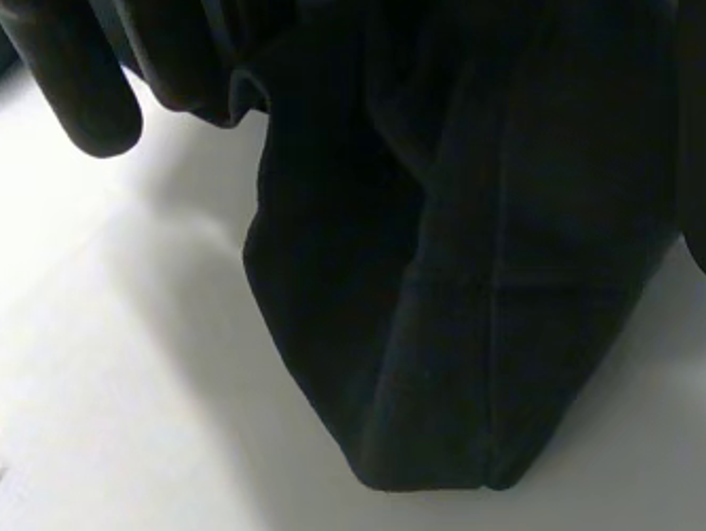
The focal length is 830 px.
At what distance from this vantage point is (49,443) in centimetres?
26.4

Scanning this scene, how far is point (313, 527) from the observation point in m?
0.218

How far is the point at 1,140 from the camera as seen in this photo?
374 millimetres

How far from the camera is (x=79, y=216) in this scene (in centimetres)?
32.1

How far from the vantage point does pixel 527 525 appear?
199mm

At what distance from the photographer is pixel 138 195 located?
1.036 feet

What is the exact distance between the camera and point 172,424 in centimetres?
25.2

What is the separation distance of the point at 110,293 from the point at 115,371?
1.29 inches

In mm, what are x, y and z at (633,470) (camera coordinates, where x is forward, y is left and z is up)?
(198, -67, -49)

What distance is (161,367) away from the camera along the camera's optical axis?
26.5 centimetres

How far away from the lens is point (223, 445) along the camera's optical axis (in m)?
0.242

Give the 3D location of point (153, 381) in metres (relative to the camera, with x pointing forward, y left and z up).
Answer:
(0.264, 0.063, -0.036)

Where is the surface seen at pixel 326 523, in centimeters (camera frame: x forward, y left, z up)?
(21.7, 0.7, -6.7)

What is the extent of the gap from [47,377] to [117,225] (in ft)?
0.206

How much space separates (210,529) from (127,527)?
2.7 cm
